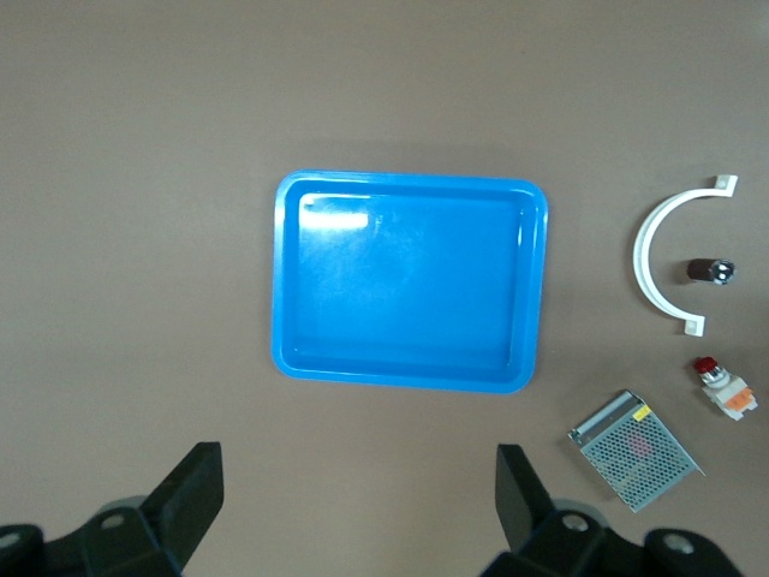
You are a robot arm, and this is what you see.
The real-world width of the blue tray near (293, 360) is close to 33.6 cm.
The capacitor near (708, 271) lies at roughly 54.2 cm from the camera.
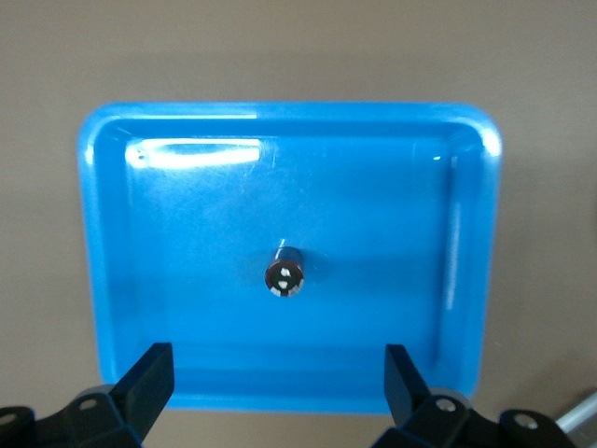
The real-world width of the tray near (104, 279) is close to 33.5 cm.
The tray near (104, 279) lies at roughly 30.4 cm from the camera.
